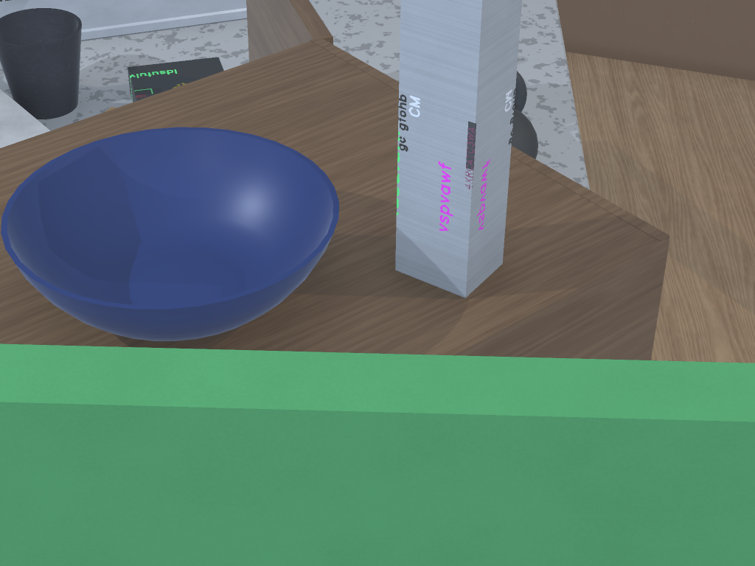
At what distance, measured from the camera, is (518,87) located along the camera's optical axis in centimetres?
118.3

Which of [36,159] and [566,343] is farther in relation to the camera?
[36,159]

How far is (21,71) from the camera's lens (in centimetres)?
121.1

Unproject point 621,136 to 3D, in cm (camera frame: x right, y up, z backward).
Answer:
(53.3, 31.9, -308.1)

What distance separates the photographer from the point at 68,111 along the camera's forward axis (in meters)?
1.254

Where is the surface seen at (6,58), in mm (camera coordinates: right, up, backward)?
(-318, 192, -1210)

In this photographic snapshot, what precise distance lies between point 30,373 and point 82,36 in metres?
1.109

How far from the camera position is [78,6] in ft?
4.624

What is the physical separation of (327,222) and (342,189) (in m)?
0.110

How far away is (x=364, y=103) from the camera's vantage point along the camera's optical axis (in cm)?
90.2

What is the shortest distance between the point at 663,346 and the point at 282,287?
1900 millimetres

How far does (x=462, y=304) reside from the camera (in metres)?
0.728

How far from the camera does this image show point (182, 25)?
4.580ft

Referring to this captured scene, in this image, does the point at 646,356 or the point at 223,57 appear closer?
the point at 646,356

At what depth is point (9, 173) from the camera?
0.829 meters

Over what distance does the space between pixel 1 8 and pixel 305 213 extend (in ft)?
2.561

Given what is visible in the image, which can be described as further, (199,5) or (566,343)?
(199,5)
